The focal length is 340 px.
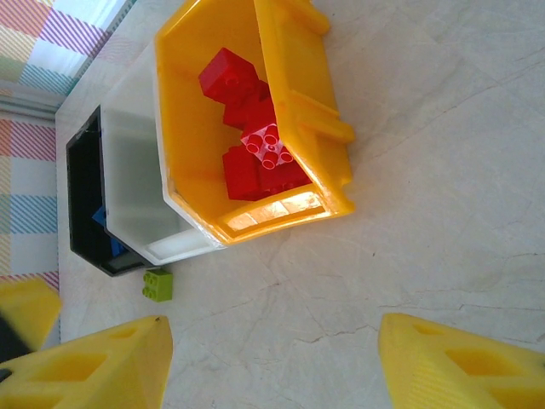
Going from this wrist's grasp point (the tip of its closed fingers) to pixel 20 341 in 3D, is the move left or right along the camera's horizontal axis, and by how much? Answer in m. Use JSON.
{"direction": "left", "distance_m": 0.144}

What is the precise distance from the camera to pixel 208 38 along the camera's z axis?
27.2 centimetres

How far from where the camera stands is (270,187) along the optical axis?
24.4 centimetres

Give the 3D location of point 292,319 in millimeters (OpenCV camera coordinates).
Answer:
(19, 92, 268)

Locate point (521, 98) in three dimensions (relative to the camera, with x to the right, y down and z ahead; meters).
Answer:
(0.130, -0.055, 0.170)

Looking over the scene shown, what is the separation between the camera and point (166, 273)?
39.5 centimetres

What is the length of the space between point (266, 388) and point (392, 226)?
0.588 feet

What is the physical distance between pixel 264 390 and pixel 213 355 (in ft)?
0.237

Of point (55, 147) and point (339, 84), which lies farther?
point (55, 147)

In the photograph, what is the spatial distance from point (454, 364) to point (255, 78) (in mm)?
228

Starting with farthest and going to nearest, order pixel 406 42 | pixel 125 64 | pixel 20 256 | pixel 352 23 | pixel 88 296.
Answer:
pixel 20 256, pixel 88 296, pixel 125 64, pixel 352 23, pixel 406 42

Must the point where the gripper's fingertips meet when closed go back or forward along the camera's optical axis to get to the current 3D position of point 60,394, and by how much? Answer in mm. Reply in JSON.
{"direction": "back", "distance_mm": 36}

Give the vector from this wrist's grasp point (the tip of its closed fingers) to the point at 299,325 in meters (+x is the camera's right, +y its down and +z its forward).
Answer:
(0.023, 0.060, 0.170)

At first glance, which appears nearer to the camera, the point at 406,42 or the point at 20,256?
the point at 406,42

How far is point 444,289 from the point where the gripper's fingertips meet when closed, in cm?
14.1

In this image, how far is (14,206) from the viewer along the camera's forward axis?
72.4 centimetres

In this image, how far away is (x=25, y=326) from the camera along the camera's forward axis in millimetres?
195

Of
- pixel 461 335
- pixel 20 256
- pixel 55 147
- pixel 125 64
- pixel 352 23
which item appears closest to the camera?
pixel 461 335

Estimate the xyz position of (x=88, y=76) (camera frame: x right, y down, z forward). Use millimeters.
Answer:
(-340, -244, 626)

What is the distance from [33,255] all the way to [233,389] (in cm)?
64.2

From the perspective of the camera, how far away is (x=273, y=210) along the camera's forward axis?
230 mm

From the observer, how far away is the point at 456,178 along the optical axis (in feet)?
0.621

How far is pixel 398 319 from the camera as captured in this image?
3.28 inches

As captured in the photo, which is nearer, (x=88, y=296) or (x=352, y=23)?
(x=352, y=23)

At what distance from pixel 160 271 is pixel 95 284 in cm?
23.6

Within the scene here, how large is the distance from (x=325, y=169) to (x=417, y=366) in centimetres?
13.3

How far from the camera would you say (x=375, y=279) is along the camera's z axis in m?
0.221
